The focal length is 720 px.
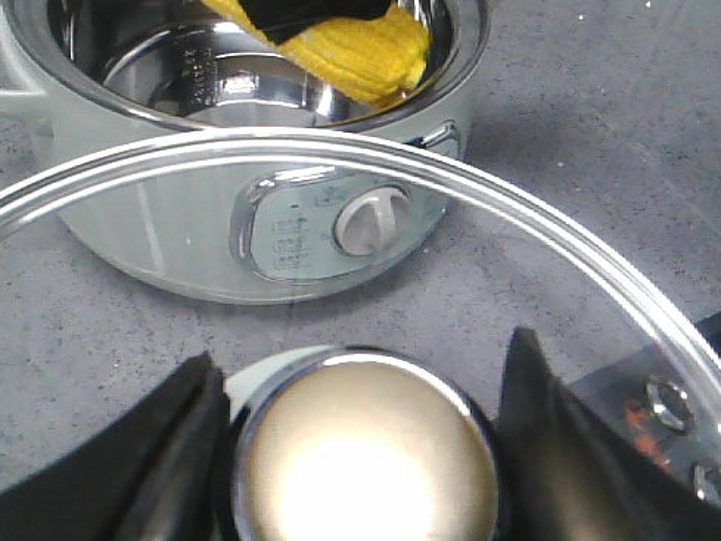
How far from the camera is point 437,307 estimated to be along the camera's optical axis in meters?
0.420

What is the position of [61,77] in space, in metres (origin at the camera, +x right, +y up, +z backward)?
(-0.125, 0.081, -0.307)

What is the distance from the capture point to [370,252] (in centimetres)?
36.7

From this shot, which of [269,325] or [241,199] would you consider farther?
[269,325]

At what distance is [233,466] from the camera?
9.8 centimetres

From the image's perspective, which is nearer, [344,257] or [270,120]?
[344,257]

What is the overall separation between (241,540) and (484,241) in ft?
1.247

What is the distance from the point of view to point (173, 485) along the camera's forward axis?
0.293 feet

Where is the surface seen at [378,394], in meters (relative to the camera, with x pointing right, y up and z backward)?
(0.003, -0.018, -0.106)

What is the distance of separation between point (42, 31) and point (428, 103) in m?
0.178

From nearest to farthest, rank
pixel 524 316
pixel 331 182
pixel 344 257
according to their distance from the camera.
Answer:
pixel 331 182 < pixel 344 257 < pixel 524 316

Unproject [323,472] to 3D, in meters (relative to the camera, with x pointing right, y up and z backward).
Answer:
(-0.005, -0.027, -0.099)

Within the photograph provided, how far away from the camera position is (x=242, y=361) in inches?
15.12

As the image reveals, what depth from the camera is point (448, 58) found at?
352 mm

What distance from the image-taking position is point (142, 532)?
0.081m

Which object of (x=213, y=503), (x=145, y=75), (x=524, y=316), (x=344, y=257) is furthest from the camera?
(x=145, y=75)

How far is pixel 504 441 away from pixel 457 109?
259 mm

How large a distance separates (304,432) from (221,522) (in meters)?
0.016

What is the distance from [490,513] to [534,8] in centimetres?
62.4

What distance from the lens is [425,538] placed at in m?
0.095

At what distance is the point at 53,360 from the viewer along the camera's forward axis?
373 mm

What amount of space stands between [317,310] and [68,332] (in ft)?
0.428

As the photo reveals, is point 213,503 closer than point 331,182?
Yes
